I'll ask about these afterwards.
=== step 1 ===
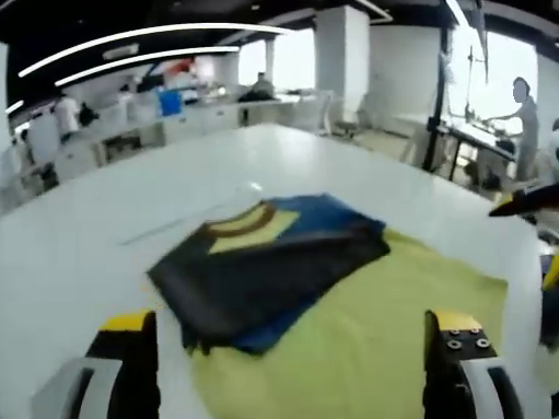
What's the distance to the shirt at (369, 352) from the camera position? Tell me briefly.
17.8 cm or so.
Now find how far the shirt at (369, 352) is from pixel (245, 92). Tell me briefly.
~289.7 cm
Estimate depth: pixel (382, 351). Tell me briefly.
Estimated at 17.6 cm.
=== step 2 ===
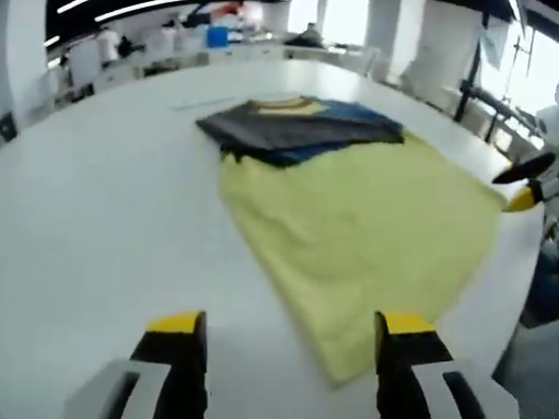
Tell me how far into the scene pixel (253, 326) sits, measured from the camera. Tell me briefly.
Maybe 12.4 cm.
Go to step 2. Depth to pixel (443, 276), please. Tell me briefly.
About 15.0 cm from the camera.
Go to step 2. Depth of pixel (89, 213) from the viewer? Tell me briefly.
Somewhere near 18.3 cm.
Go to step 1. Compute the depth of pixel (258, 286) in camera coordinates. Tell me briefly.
Maybe 25.5 cm.
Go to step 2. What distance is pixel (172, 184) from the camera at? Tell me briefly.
21.9 cm or so.
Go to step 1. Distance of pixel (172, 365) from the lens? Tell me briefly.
16.7 cm or so.
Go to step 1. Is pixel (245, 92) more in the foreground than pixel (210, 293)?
no
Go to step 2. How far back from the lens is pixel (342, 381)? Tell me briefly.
I'd estimate 10.0 cm.
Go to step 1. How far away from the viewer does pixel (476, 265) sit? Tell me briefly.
I'd say 25.6 cm.
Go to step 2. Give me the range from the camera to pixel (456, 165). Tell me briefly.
Roughly 29.9 cm from the viewpoint.
